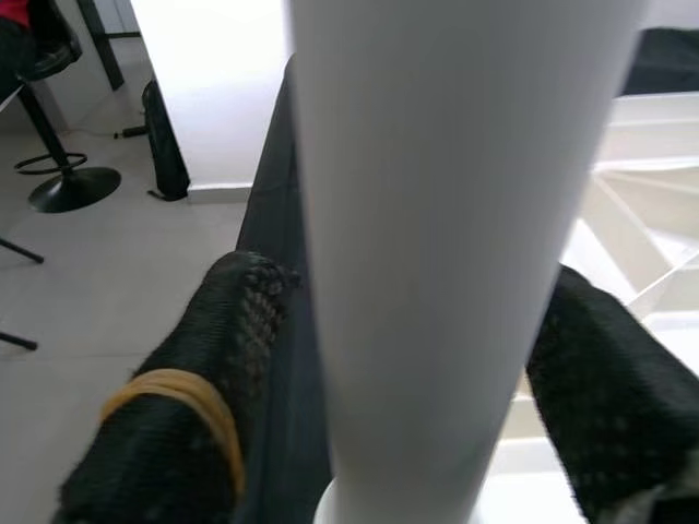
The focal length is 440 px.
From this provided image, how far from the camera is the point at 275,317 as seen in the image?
8.1 centimetres

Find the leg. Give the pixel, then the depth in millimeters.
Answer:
(438, 251), 56 millimeters

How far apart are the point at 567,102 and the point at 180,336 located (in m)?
0.061

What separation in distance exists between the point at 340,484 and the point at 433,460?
2.6 centimetres

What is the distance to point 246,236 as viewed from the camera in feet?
1.223

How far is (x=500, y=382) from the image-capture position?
71 millimetres

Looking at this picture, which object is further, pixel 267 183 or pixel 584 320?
pixel 267 183

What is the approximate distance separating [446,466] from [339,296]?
0.133 feet

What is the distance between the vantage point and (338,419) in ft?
0.260

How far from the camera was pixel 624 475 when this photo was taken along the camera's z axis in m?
0.060

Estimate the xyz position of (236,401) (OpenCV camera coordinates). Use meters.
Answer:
(-0.016, 0.021, 0.062)

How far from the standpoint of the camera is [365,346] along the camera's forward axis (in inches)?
2.55

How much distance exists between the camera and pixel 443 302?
0.058 metres

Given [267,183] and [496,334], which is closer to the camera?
[496,334]

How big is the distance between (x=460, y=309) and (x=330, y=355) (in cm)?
2.5

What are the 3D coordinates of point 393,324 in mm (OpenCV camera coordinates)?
(6, 10, 60)

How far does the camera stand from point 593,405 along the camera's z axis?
0.065 m

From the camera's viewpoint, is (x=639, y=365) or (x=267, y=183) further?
(x=267, y=183)
